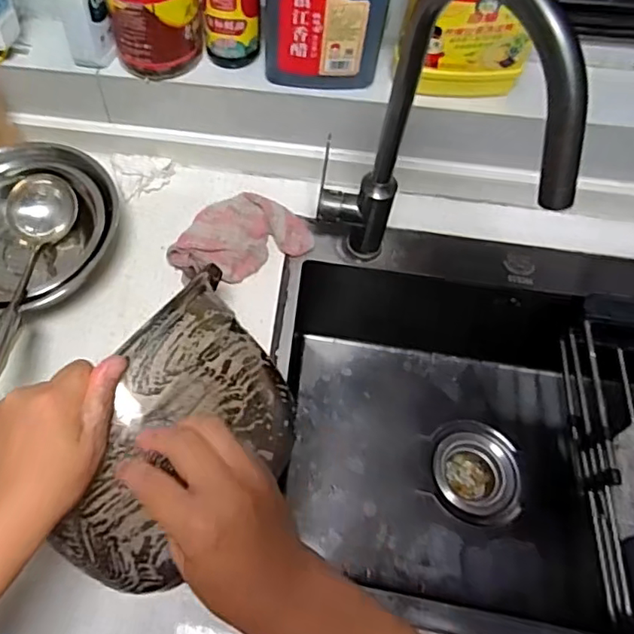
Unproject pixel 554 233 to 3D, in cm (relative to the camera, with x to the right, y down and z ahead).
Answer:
(30.4, -11.6, 78.5)

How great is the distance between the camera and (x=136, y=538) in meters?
0.382

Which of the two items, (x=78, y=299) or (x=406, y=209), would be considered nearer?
(x=78, y=299)

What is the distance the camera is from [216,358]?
414 millimetres

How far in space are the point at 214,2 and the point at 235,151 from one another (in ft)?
0.665

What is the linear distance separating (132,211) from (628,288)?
25.87 inches

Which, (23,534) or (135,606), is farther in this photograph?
(135,606)

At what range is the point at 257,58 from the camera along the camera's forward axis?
69.1cm

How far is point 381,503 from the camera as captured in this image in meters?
0.797

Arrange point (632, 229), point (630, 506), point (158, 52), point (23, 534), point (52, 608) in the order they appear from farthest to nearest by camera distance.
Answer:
point (632, 229)
point (630, 506)
point (158, 52)
point (52, 608)
point (23, 534)

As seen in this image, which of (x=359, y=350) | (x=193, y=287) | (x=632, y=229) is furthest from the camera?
(x=359, y=350)

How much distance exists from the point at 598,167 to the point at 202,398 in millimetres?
647

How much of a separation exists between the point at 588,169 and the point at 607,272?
14.7cm

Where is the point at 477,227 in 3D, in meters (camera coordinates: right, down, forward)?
(0.212, -0.127, 0.797)

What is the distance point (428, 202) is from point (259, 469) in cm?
55.2

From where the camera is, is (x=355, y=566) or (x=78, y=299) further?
(x=355, y=566)

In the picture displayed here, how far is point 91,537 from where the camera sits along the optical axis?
0.380m

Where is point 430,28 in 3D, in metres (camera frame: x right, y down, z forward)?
(0.089, -0.235, 0.447)

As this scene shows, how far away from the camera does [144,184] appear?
2.383 feet

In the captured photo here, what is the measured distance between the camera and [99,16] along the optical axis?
0.607 meters

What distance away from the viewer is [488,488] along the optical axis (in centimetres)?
86.5

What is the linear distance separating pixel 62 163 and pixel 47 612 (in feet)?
1.609

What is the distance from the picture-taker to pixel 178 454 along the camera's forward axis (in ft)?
1.076
